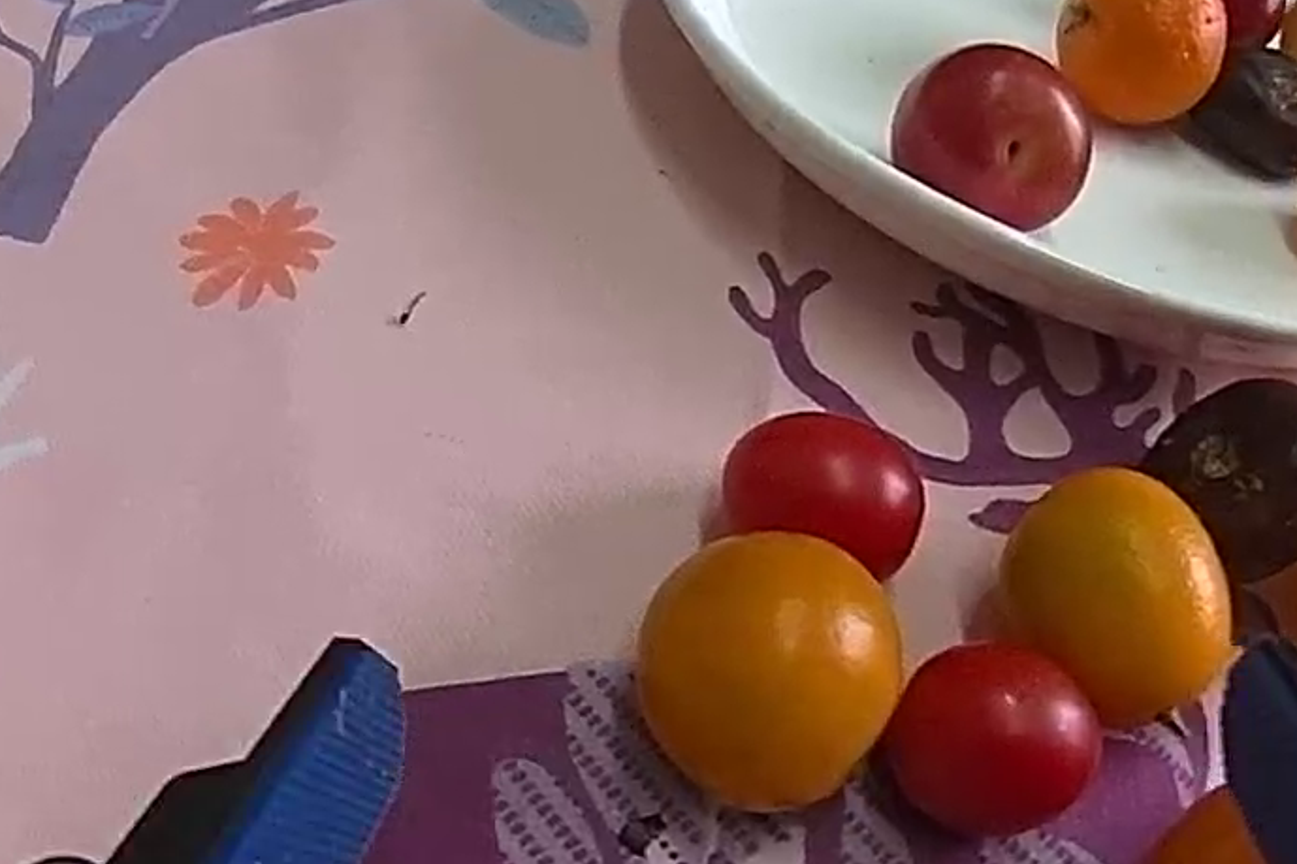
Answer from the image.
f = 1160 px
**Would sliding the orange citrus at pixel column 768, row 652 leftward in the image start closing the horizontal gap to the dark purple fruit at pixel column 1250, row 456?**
No

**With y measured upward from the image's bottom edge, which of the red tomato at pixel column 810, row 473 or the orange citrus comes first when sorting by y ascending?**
The orange citrus

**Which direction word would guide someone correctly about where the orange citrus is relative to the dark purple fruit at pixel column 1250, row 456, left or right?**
Left

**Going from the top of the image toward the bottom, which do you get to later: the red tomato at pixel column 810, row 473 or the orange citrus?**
The orange citrus

